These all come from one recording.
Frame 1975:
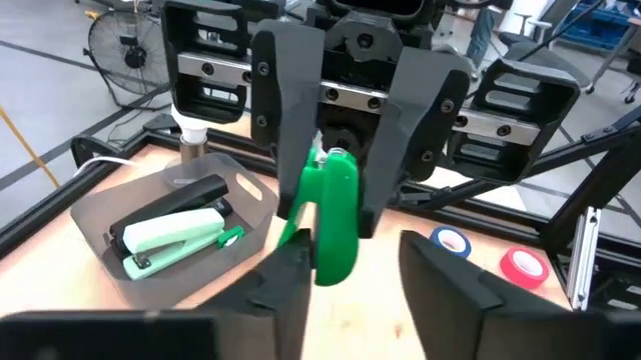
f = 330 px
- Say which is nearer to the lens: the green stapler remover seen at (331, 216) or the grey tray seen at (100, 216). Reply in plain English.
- The closer one is the green stapler remover.
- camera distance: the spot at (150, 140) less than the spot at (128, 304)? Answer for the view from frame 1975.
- no
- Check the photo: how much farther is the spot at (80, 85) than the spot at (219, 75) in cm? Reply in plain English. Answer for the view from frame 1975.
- Approximately 217.3cm.
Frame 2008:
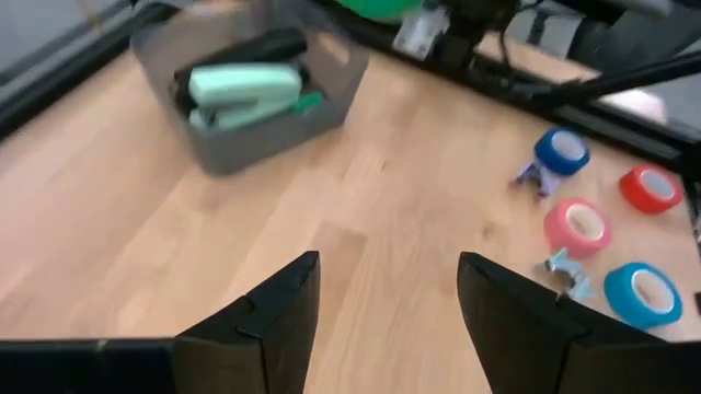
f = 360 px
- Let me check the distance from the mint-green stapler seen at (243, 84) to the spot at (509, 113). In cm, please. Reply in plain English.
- Approximately 35.3cm.
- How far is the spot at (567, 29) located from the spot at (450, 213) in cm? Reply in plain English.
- The distance is about 141.5cm.
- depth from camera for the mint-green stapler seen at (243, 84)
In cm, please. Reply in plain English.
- Roughly 34.5cm.
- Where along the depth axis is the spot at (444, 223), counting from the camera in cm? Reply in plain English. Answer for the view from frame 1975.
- Roughly 55.3cm.
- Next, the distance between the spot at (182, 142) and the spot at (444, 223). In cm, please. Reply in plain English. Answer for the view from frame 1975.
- Straight line: 43.8cm.
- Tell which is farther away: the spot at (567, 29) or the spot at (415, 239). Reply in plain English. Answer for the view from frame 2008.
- The spot at (567, 29) is further.
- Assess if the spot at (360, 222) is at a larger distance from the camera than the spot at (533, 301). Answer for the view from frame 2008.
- yes
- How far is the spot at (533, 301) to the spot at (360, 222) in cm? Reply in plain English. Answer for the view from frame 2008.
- Roughly 28.0cm in a straight line.
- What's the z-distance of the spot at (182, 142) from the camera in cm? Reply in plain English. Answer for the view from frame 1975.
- Around 47.1cm.
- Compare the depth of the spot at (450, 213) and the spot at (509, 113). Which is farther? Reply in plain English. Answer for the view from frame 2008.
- That would be the spot at (509, 113).
